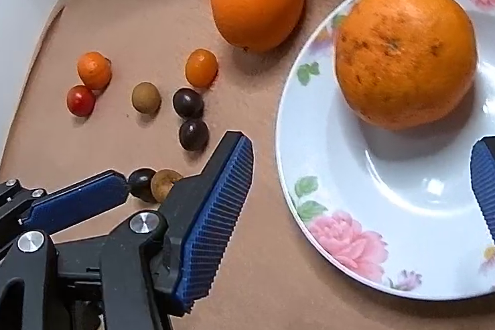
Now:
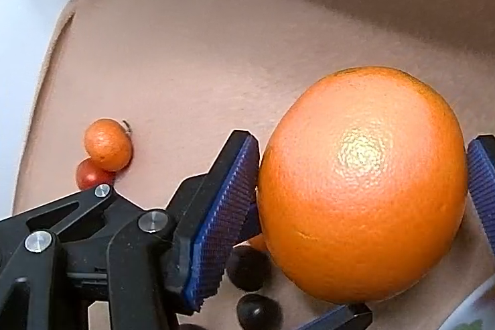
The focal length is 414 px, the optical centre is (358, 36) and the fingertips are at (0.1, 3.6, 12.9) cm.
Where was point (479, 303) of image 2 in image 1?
[313, 48]
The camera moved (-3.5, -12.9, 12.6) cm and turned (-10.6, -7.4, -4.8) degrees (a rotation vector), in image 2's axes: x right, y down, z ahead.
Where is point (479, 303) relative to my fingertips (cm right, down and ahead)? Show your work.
Same point in image 1: (313, 48)
Lens distortion: too large to triangulate
Estimated depth ~ 11.5 cm
Right of the camera ~ 4.1 cm
Down from the camera ~ 9.1 cm
From the fingertips = (right, down, depth) - fingertips = (4.1, 9.1, 11.5) - (0.1, 3.6, 12.9) = (4.0, 5.5, -1.4) cm
If I closed now, would that point be between the fingertips? no
